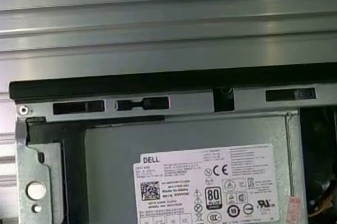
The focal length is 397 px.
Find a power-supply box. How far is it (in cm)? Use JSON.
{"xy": [194, 197], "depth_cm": 21.5}
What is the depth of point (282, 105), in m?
0.209
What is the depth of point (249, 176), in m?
0.216
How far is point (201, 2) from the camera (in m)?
0.382
